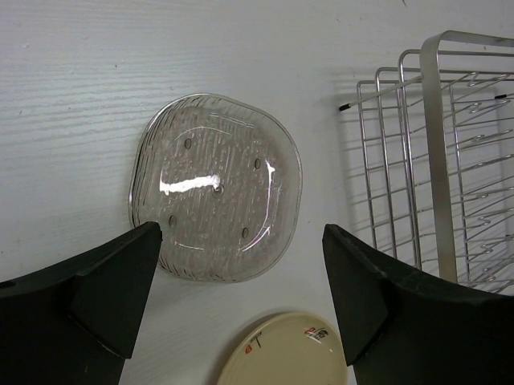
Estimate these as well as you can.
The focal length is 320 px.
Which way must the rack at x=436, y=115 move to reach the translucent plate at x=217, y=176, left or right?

Left.

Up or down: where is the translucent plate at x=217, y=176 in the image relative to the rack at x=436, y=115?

Down.

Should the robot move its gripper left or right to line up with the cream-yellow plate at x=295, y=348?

Right.

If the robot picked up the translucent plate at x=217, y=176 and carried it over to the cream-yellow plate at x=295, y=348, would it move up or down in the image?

Down.

